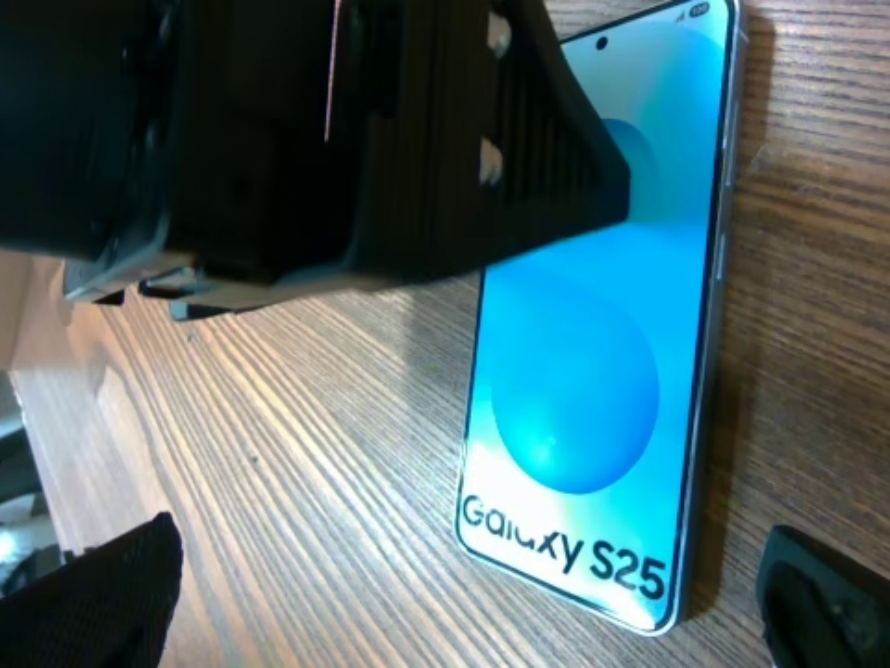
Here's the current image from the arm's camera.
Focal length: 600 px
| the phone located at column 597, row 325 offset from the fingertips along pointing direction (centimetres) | 6.4 |
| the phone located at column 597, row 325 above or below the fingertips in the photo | above |
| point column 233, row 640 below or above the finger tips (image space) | below |
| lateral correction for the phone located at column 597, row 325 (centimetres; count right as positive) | +3.1 |
